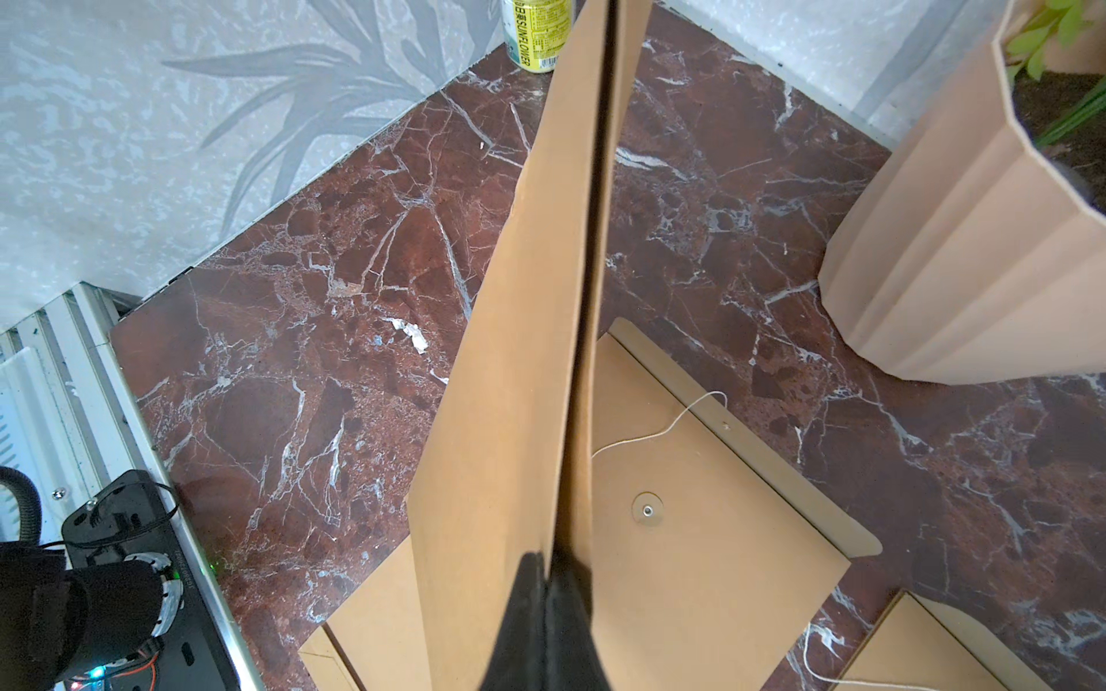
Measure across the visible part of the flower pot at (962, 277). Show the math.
True span ≈ 18.6 cm
Opposite edges: (947, 82), (974, 382)
Apparent span = √((974 - 947)² + (382 - 82)²) = 301 px
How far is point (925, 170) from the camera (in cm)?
22.1
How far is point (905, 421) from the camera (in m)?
0.312
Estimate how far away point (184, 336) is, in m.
0.381
